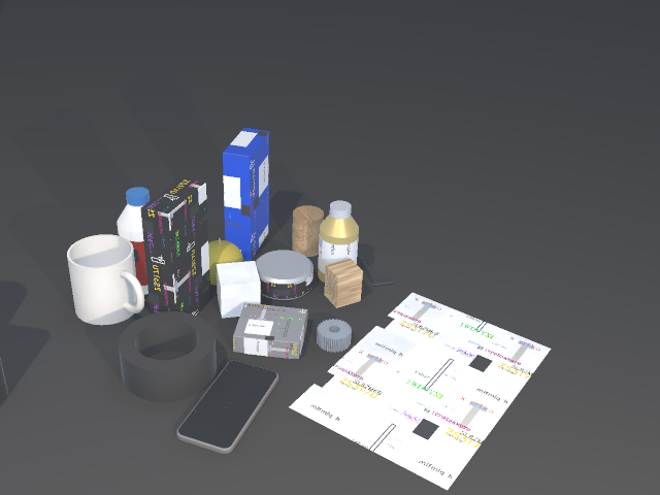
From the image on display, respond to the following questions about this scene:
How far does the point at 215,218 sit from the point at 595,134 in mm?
838

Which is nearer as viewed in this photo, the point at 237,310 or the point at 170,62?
the point at 237,310

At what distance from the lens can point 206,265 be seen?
1.10 m

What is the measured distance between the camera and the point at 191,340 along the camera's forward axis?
102.3 centimetres

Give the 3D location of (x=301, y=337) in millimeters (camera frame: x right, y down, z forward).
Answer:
(-36, 115, 1040)

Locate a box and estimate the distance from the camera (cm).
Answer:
(177,248), 101.0 cm

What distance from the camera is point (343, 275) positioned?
111.0 centimetres

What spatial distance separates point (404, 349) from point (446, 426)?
144mm

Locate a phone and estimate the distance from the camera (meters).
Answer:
[228, 407], 0.946 meters

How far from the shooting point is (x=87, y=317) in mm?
1077

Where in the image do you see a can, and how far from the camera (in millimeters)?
(285, 274), 1137 millimeters

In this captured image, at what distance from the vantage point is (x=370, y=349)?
3.483 feet

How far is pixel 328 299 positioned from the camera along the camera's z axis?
1.15 metres

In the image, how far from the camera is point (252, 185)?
45.95 inches

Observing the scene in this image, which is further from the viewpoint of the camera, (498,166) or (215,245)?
(498,166)

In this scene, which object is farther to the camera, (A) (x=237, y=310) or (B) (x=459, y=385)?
(A) (x=237, y=310)

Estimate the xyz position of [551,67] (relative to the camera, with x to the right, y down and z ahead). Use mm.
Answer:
(550, -447, 2030)

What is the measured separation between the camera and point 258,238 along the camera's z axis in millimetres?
1245

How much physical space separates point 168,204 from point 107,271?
13.1cm

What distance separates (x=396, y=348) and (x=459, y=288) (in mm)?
176
